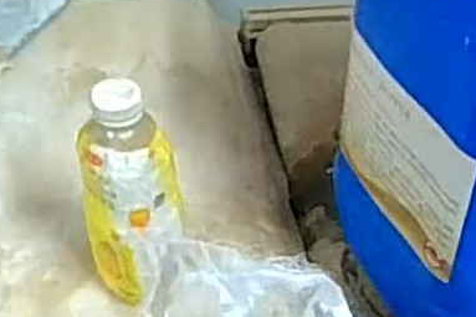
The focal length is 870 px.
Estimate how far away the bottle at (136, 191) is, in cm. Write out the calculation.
Opposite edges: (114, 77), (139, 305)
Real span: about 19.8 cm
Span in pixels = sqrt((139 - 114)^2 + (305 - 77)^2) = 229 px
Distance from the camera = focal length * real span / span in pixels = 870 * 19.8 / 229 = 75.2 cm
